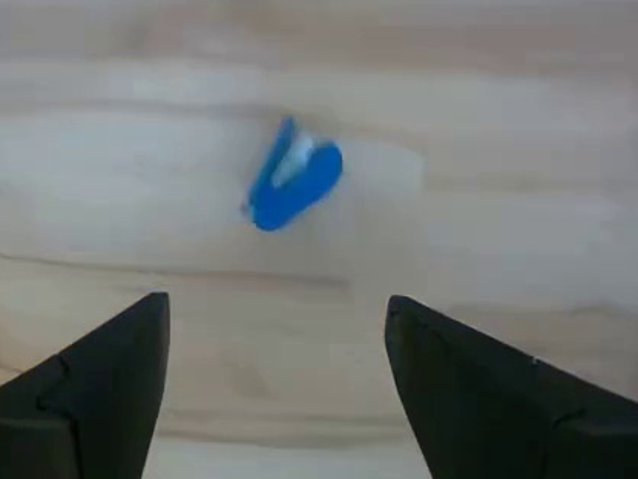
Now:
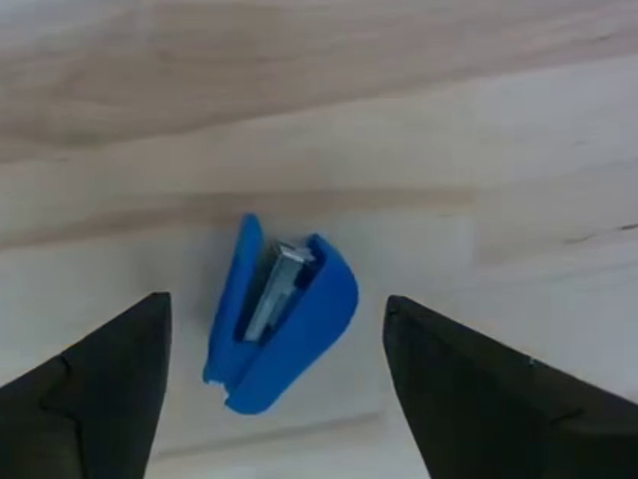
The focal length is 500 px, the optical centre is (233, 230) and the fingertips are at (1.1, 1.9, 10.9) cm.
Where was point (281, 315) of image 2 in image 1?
[295, 171]
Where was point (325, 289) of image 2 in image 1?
[322, 162]
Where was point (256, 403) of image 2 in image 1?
[272, 223]
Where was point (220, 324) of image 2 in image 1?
[259, 175]
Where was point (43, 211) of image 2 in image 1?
[177, 91]
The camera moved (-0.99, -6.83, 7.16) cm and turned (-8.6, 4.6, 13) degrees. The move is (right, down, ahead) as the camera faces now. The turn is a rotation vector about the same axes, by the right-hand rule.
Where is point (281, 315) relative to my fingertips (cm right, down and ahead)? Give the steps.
Match in image 1: (295, 171)
Lens distortion: small
With the camera's turn undone = (295, 171) rotated by (8.6, -4.6, -13) degrees = (232, 86)
Parallax in y = 86 - 315 = -229 px
Pixels from centre = 86 - 230 = -144 px
Depth = (focal length * move down - pixels from centre * move ahead) / parallax = (500 * (-6.83) - (-144) * 7.16) / (-229) = (-3415 - (-1031.04)) / (-229) = -2383.96 / (-229) = 10.4 cm
Right of the camera = (x - centre x) * depth / focal length = (281 - 233) * 10.4 / 500 = 1.0 cm
Down from the camera = (y - centre y) * depth / focal length = (315 - 230) * 10.4 / 500 = 1.8 cm
Offset = (right, down, depth) - fingertips = (1.0, 1.8, 10.4) - (1.1, 1.9, 10.9) = (-0.1, -0.1, -0.5) cm
Would the fingertips close on that exact spot? yes
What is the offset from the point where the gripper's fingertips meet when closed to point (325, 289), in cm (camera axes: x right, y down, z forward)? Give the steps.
Match in image 1: (322, 162)
Lens distortion: small
With the camera's turn undone = (322, 162) rotated by (8.6, -4.6, -13) degrees = (257, 71)
Parallax in y = 71 - 289 = -218 px
Pixels from centre = 71 - 230 = -159 px
Depth = (focal length * move down - pixels from centre * move ahead) / parallax = (500 * (-6.83) - (-159) * 7.16) / (-218) = (-3415 - (-1138.44)) / (-218) = -2276.56 / (-218) = 10.4 cm
Right of the camera = (x - centre x) * depth / focal length = (325 - 233) * 10.4 / 500 = 1.9 cm
Down from the camera = (y - centre y) * depth / focal length = (289 - 230) * 10.4 / 500 = 1.2 cm
Offset = (right, down, depth) - fingertips = (1.9, 1.2, 10.4) - (1.1, 1.9, 10.9) = (0.8, -0.7, -0.5) cm
Would the fingertips close on that exact spot? yes
